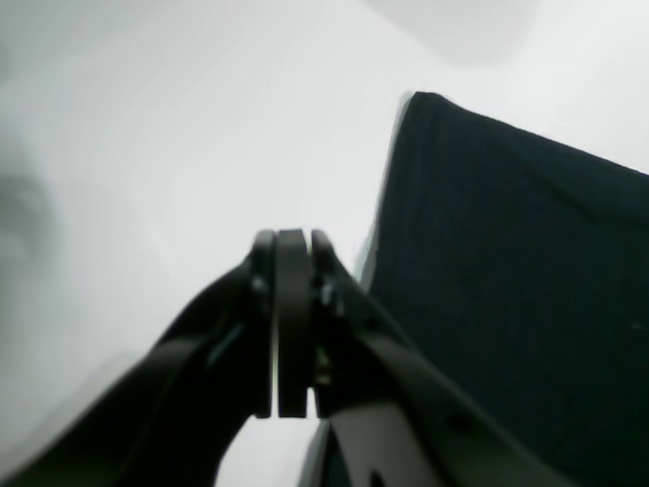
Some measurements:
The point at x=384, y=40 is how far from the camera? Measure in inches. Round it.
The distance from the camera to the point at x=384, y=40 is 13 in.
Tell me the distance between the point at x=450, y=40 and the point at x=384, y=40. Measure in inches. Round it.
As the crow flies, the point at x=450, y=40 to the point at x=384, y=40 is 2 in.
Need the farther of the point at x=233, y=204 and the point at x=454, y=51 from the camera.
Of the point at x=233, y=204 and the point at x=454, y=51, the more remote from the camera is the point at x=454, y=51.
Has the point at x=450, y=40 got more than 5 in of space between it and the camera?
Yes
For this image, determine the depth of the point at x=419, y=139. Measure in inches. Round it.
Measured from the camera, the point at x=419, y=139 is 12 in away.
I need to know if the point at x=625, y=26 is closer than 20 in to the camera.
Yes
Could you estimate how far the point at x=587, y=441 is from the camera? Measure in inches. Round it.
The camera sees the point at x=587, y=441 at a depth of 10 in.
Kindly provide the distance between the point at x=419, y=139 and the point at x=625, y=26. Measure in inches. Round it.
The distance of the point at x=419, y=139 from the point at x=625, y=26 is about 7 in.
